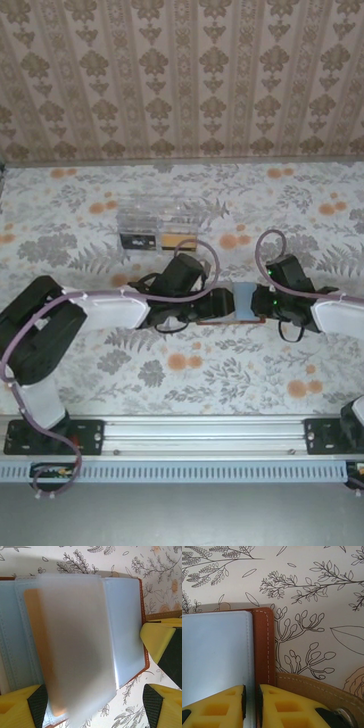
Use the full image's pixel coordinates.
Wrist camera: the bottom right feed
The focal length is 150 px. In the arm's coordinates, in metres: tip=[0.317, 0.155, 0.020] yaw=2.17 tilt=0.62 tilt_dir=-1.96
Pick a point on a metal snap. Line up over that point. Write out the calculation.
Metal snap: at (345, 716)
Spot straight below the gripper: (252, 691)
Offset right in the image ≈ 0.051 m
Offset up in the image ≈ -0.009 m
Image right, in the arm's axes = (cos(yaw), sin(yaw)) = (cos(2.17), sin(2.17)) = (-0.564, 0.826)
Image up, in the arm's axes = (-sin(yaw), cos(yaw)) = (-0.826, -0.564)
Move = offset right × image right + offset up × image up = 0.051 × (-0.564, 0.826) + (-0.009) × (-0.826, -0.564) = (-0.021, 0.047) m
New position = tip + move = (0.317, 0.155) + (-0.021, 0.047) = (0.296, 0.202) m
Length of the move = √((-0.021)² + 0.047²) = 0.051 m
Lined up before the move (within 0.02 m)? 0.051 ≥ 0.02, so no
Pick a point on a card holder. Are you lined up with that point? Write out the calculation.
Card holder: at (213, 657)
Spot straight below the gripper: (252, 691)
Offset right in the image ≈ -0.025 m
Offset up in the image ≈ 0.021 m
Image right, in the arm's axes = (cos(yaw), sin(yaw)) = (cos(2.17), sin(2.17)) = (-0.564, 0.826)
Image up, in the arm's axes = (-sin(yaw), cos(yaw)) = (-0.826, -0.564)
Move = offset right × image right + offset up × image up = -0.025 × (-0.564, 0.826) + 0.021 × (-0.826, -0.564) = (-0.003, -0.032) m
New position = tip + move = (0.317, 0.155) + (-0.003, -0.032) = (0.314, 0.123) m
Length of the move = √((-0.003)² + (-0.032)²) = 0.032 m
Lined up (within 0.02 m)? 0.032 ≥ 0.02, so no
